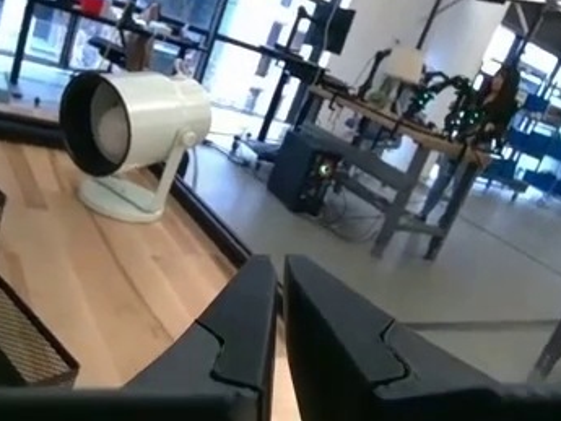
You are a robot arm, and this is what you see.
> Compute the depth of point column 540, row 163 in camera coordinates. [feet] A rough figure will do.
Around 16 feet
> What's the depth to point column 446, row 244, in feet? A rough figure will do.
Around 14 feet
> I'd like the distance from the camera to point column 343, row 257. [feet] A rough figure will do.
Around 11 feet
